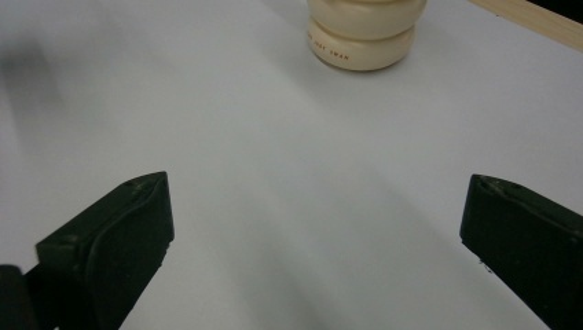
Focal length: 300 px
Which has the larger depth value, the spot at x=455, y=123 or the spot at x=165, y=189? spot at x=455, y=123
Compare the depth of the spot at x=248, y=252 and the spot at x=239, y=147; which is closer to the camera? spot at x=248, y=252
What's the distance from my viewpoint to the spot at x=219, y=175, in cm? 22.3
